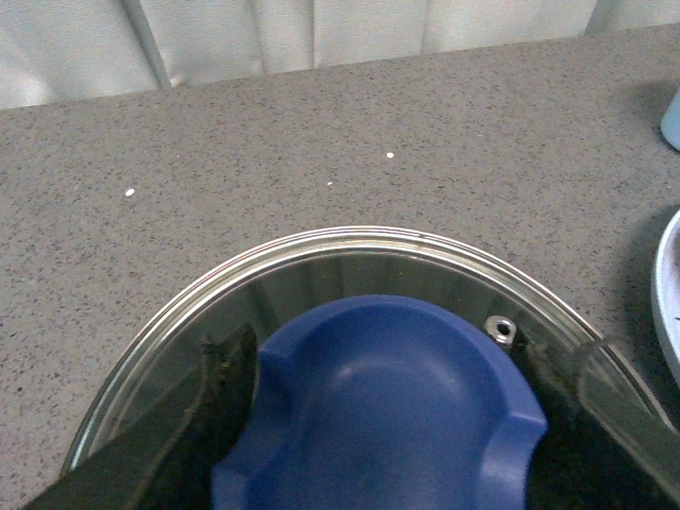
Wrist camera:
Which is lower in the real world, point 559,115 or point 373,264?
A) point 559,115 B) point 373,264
A) point 559,115

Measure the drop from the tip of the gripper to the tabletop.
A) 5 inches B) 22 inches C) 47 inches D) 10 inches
A) 5 inches

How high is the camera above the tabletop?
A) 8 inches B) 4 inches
A) 8 inches

